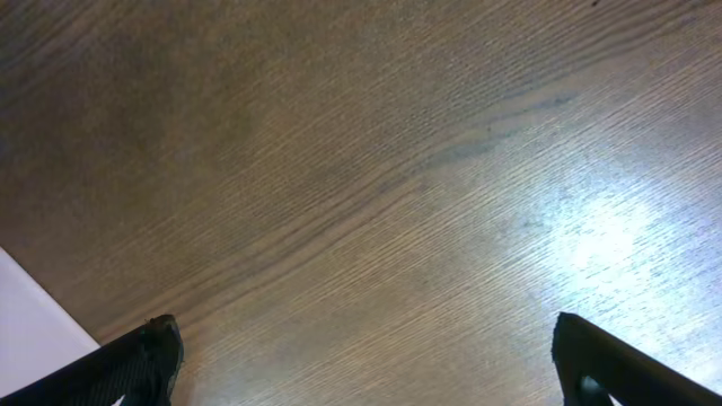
**Question:** closer to camera: the surface at column 529, row 356 or the surface at column 362, row 49?
**Answer:** The surface at column 362, row 49.

**Question:** closer to camera: the surface at column 671, row 325 or the surface at column 161, row 328?
**Answer:** The surface at column 161, row 328.

**Question:** closer to camera: the surface at column 514, row 385 or the surface at column 207, row 20?
**Answer:** The surface at column 207, row 20.

